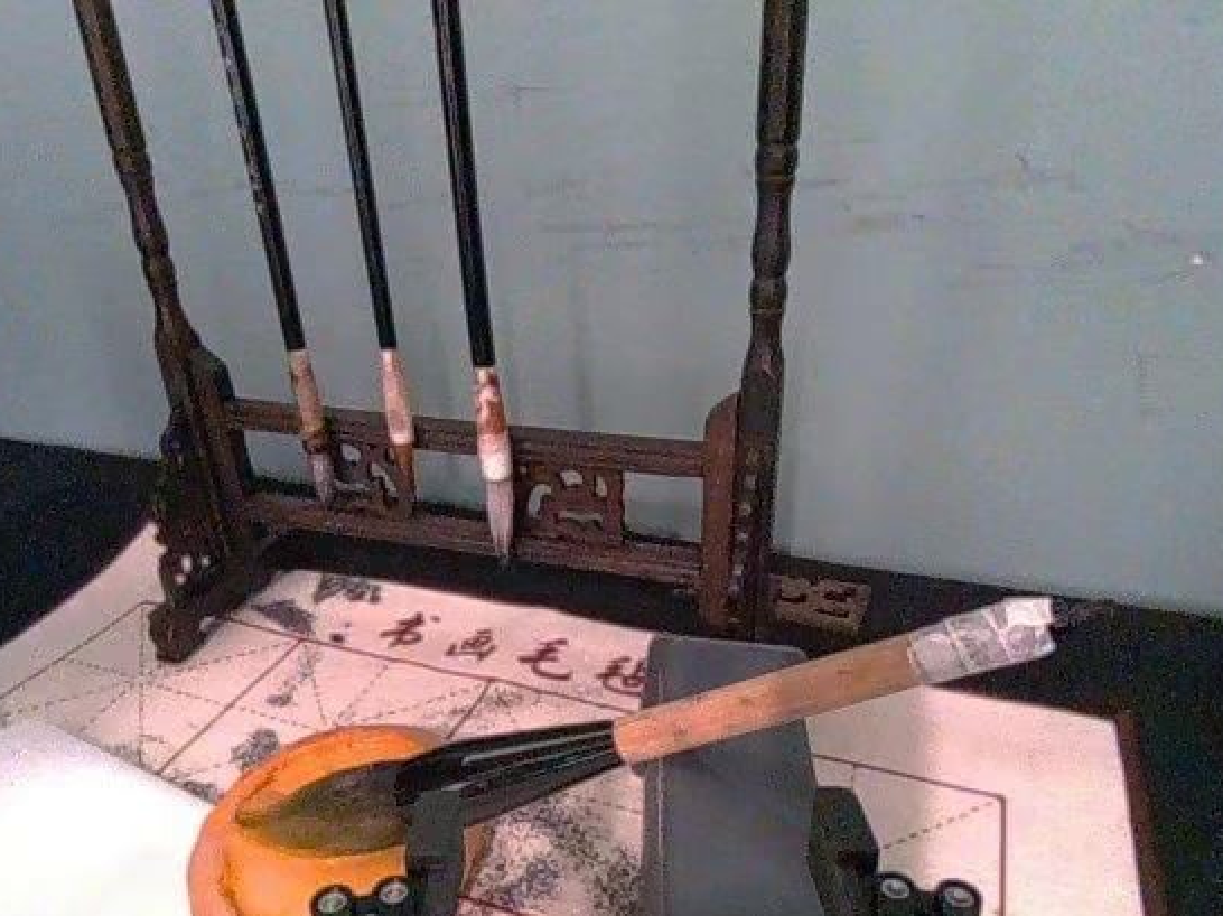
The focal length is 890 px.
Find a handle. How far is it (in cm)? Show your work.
Location: (1009, 632)
Endpoints: (613, 736), (1053, 621)
Apparent size = sqrt((1053 - 613)^2 + (736 - 621)^2) = 455 px
Physical size: about 11.3 cm
Depth = focal length * physical size / apparent size = 890 * 11.3 / 455 = 22.1 cm
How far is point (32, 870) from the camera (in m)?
0.299
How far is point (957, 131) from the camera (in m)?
0.343
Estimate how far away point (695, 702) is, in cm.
23.5
